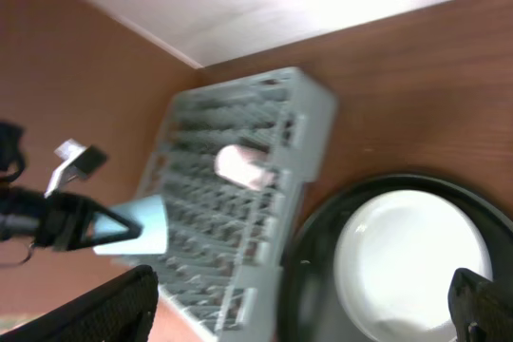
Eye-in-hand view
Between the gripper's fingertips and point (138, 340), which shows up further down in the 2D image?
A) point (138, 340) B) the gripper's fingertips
A
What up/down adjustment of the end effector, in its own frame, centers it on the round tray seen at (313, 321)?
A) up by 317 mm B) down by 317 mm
B
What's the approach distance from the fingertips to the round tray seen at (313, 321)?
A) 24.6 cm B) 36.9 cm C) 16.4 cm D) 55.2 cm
A
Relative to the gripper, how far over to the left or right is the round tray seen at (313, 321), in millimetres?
Right by 17 mm.
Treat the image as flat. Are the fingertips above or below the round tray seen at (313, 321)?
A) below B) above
B
